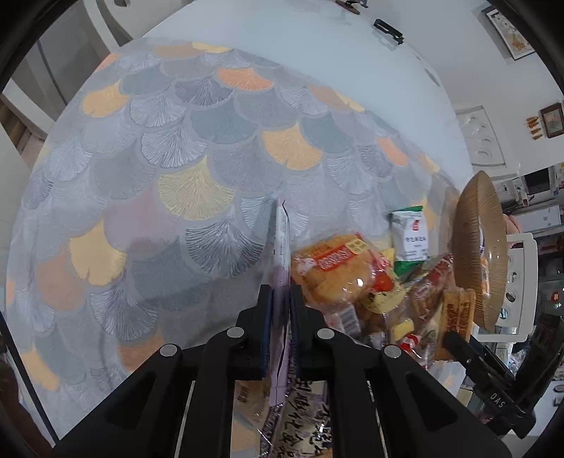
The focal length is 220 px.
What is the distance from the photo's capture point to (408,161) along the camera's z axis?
0.772ft

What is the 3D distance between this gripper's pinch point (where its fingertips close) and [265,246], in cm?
3.7

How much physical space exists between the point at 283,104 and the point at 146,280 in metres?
0.187

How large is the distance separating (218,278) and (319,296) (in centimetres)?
6.7

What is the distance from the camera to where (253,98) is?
0.554 ft

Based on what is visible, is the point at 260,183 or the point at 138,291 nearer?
the point at 138,291

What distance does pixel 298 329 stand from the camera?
0.078 metres

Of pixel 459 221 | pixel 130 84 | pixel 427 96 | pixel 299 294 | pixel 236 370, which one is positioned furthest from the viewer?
pixel 427 96

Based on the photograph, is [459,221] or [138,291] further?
[459,221]

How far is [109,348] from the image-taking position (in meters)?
0.101

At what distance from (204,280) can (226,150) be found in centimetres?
9.7

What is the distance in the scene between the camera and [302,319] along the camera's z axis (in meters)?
0.083

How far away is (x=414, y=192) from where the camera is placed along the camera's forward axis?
0.740ft

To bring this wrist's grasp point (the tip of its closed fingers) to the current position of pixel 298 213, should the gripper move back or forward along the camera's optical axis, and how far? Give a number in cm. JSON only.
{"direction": "forward", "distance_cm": 3.6}

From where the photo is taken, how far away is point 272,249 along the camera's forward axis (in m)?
0.155

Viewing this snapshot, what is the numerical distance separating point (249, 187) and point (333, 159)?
8.6 cm

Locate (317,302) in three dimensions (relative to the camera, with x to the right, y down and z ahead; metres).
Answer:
(0.024, 0.042, 0.132)

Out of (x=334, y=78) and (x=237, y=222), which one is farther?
(x=334, y=78)

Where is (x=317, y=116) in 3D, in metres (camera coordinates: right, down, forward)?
(0.037, -0.119, 0.191)

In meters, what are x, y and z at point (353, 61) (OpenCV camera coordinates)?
(0.123, -0.294, 0.262)

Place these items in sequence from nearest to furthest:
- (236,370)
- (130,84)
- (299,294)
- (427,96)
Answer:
1. (236,370)
2. (299,294)
3. (130,84)
4. (427,96)

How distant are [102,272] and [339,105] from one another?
0.274 m

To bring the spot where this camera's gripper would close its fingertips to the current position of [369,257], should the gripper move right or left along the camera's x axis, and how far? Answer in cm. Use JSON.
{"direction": "right", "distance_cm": 6.4}

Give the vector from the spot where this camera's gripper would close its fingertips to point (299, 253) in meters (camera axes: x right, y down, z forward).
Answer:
(0.014, -0.022, 0.022)

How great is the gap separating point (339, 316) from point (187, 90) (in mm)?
230

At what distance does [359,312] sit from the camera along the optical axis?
160 millimetres

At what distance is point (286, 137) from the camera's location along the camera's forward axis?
0.568 ft
